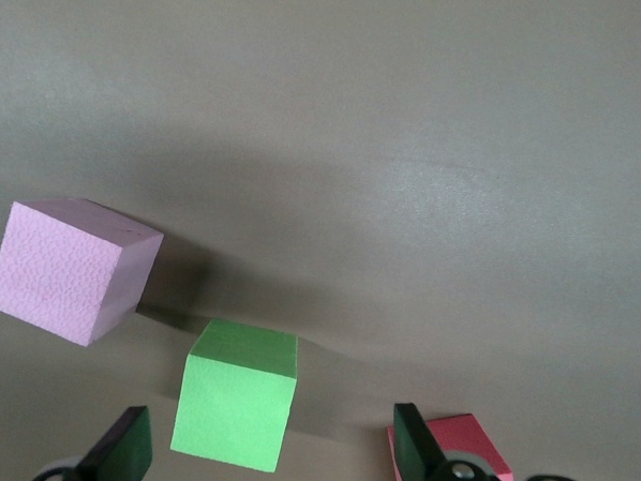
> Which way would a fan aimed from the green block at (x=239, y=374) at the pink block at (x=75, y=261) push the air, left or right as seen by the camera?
left
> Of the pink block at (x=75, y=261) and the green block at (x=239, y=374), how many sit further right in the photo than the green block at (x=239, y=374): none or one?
none
